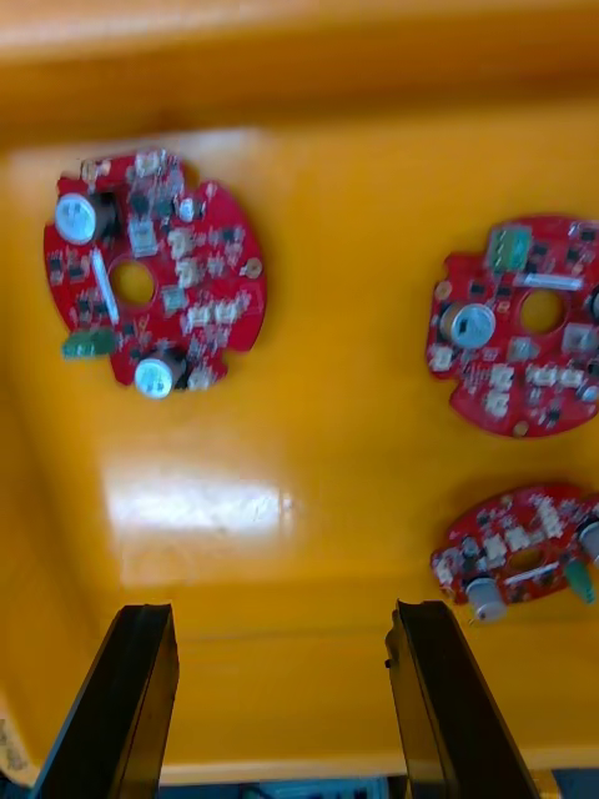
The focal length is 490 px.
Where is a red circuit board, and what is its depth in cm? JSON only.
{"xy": [518, 381], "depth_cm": 20.3}
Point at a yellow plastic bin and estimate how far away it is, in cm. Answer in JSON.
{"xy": [281, 528], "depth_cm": 25.1}
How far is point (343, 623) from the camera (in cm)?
27.6
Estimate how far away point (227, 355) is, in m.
0.213
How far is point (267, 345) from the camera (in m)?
0.211
